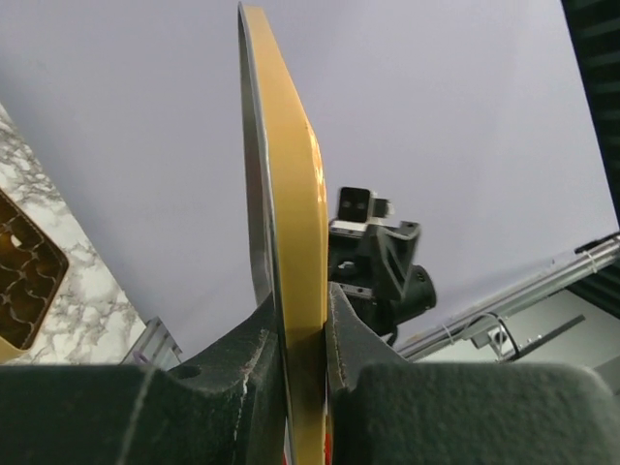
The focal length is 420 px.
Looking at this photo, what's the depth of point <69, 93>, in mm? 737 mm
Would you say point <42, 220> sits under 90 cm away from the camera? yep
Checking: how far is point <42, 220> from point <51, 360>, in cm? 23.0 cm
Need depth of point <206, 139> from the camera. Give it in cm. 76.8 cm
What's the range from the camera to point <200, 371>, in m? 0.073 m
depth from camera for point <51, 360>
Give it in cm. 53.7 cm
